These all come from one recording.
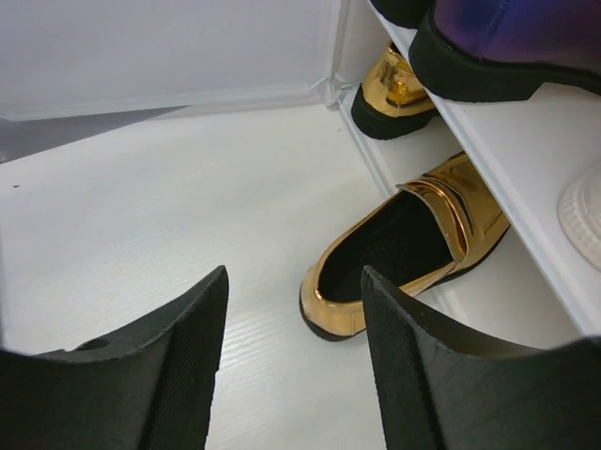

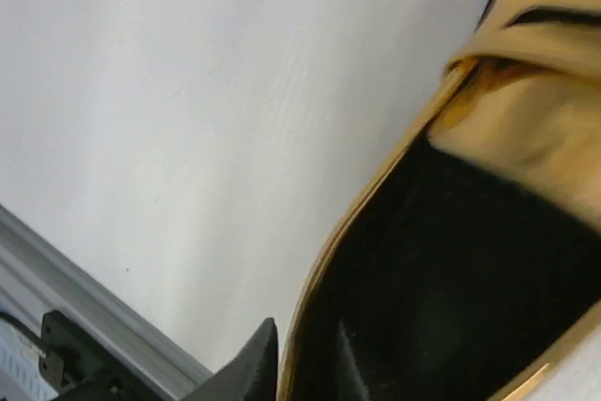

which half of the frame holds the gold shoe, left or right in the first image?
Right.
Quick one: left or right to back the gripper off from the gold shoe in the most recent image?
Left.
